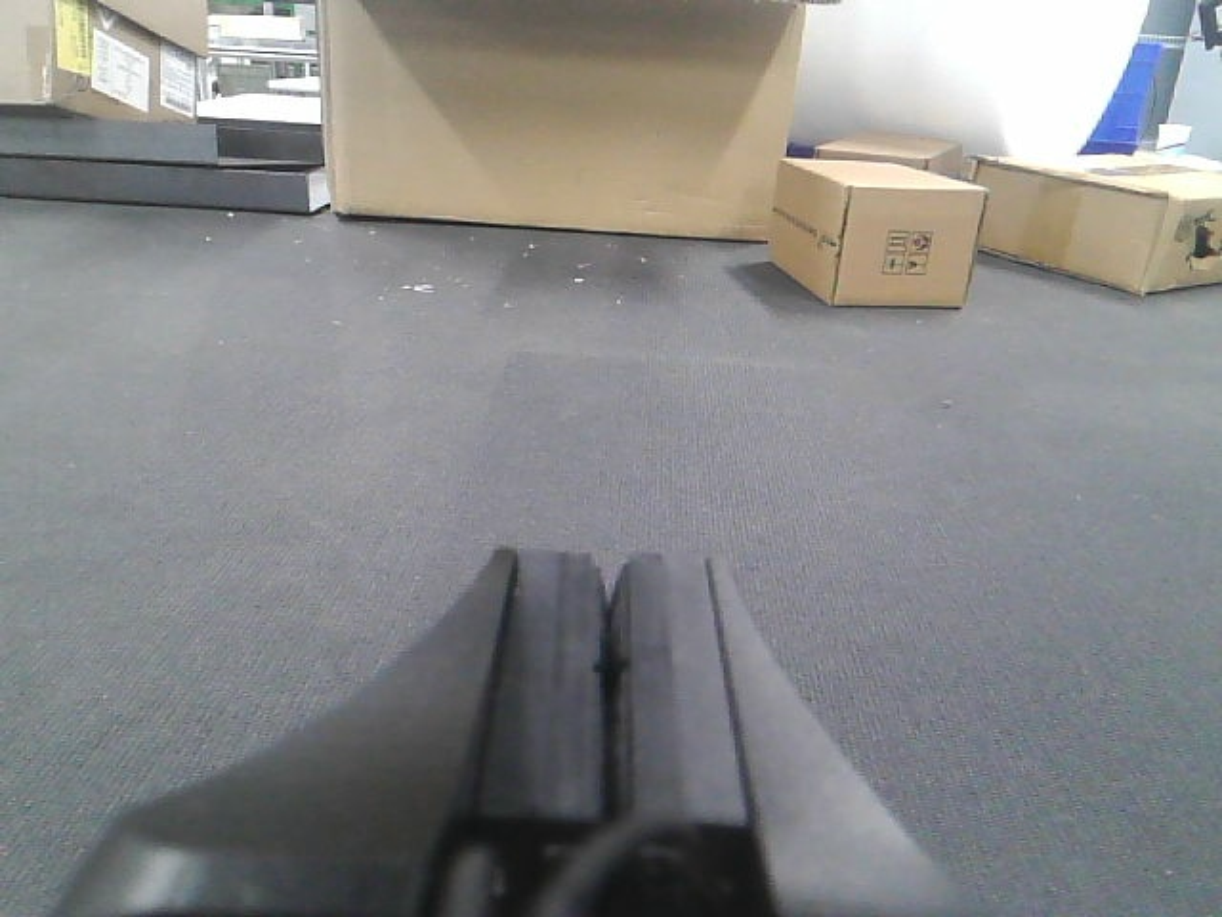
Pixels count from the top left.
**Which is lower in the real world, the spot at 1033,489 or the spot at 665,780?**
The spot at 1033,489 is lower.

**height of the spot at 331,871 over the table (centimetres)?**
Its height is 15.6cm.

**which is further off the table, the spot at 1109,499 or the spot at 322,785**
The spot at 322,785 is higher.

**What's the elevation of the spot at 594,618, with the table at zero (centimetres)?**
Its height is 14.3cm.

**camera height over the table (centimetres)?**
The camera is at 20.5cm.

